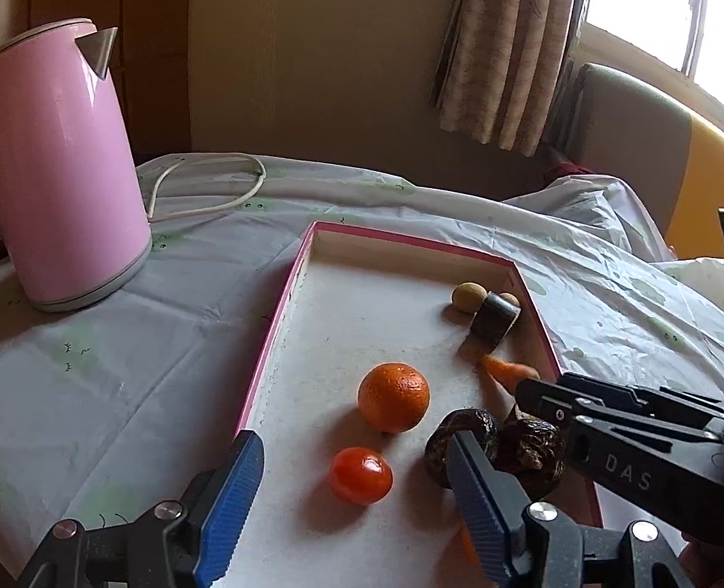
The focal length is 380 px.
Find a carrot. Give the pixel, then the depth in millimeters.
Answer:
(509, 369), 228 millimeters

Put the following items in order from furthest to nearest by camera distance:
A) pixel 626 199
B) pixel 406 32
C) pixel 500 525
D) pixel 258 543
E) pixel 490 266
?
pixel 406 32 > pixel 626 199 > pixel 490 266 > pixel 258 543 > pixel 500 525

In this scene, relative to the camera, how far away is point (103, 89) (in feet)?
0.697

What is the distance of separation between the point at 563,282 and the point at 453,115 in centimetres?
83.9

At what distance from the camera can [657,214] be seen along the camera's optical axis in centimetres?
88.2

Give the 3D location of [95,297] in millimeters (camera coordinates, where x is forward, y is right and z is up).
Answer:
(260, -226, 4)

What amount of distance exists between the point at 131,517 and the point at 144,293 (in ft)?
0.633

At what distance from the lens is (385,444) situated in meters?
0.198

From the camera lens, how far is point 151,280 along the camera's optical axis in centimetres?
29.3

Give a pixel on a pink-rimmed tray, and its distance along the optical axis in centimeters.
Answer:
(277, 332), 22.9 centimeters

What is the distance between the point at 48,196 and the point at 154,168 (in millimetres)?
329

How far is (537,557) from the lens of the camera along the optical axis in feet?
0.188

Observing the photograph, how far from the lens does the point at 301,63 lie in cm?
120.0

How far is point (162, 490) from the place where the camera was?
0.157 metres

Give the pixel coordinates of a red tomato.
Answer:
(361,475)

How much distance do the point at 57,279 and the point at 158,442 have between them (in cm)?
17.8

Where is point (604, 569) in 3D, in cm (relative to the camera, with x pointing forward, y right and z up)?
(5.3, 5.5, -5.9)

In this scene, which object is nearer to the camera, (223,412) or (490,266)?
(223,412)

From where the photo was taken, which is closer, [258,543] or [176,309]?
[258,543]

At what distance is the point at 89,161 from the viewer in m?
0.221

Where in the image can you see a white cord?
(206, 210)

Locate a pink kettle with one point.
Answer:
(52, 162)
